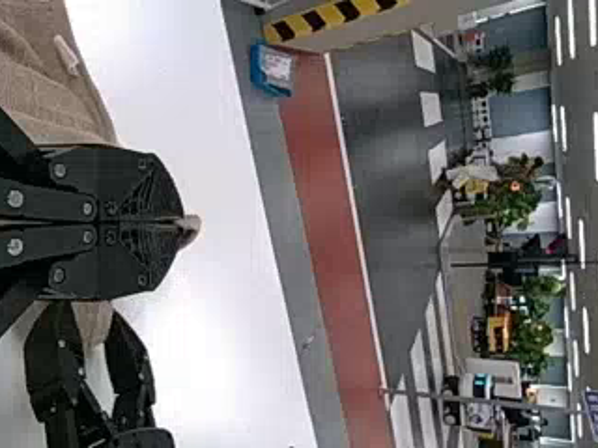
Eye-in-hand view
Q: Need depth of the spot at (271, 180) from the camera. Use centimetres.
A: roughly 220.2cm
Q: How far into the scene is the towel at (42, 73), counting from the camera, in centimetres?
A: roughly 36.3cm
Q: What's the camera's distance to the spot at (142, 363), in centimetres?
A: roughly 40.2cm
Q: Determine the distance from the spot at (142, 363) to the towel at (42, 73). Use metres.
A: roughly 0.281m
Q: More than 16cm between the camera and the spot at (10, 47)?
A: yes
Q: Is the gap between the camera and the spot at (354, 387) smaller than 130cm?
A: no
